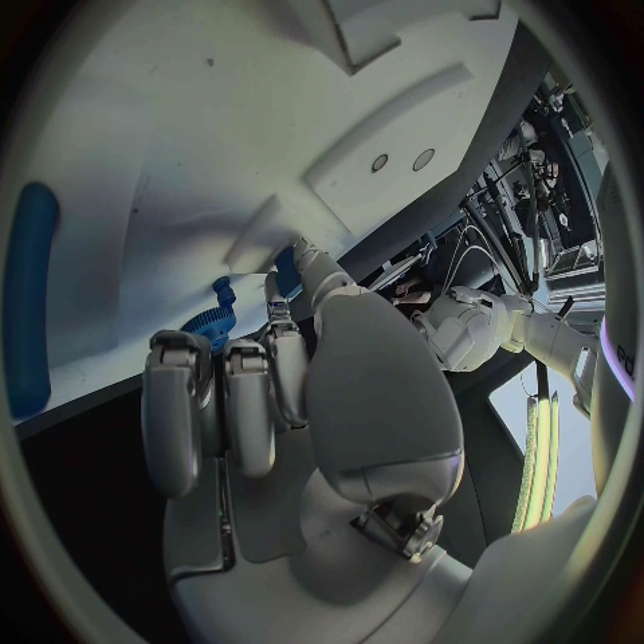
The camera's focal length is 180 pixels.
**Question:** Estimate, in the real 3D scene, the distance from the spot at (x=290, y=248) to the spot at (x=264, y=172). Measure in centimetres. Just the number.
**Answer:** 5.8

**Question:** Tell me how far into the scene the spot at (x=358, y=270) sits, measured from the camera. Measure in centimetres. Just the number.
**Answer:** 41.8

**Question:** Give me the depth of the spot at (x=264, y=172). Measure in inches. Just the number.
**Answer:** 2.8

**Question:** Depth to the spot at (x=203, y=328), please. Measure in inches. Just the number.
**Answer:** 5.6

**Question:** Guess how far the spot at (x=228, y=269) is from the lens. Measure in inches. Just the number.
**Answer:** 4.7

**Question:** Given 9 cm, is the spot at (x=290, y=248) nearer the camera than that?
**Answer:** No.

